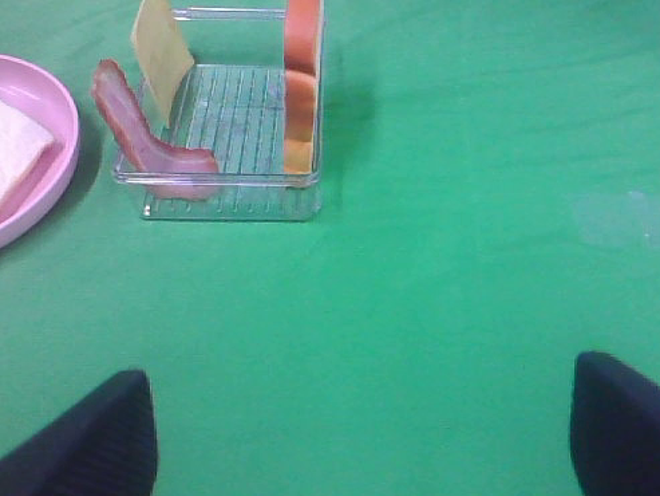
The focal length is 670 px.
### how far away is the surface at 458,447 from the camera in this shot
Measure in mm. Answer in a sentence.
The surface at 458,447 has a depth from the camera of 359 mm.

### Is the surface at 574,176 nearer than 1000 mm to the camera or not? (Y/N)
Y

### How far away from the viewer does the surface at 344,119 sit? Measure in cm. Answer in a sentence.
The estimated depth of the surface at 344,119 from the camera is 52.2 cm.

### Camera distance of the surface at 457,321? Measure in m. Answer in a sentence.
The estimated depth of the surface at 457,321 from the camera is 0.408 m.

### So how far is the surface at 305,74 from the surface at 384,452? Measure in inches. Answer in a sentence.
The direct distance between the surface at 305,74 and the surface at 384,452 works out to 8.8 in.

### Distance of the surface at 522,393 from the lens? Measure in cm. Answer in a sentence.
The camera sees the surface at 522,393 at a depth of 37.8 cm.

